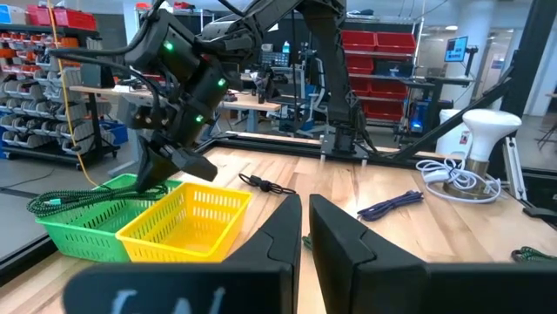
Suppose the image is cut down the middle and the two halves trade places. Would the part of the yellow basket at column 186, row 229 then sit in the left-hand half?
no
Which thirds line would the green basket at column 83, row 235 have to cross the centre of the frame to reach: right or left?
right
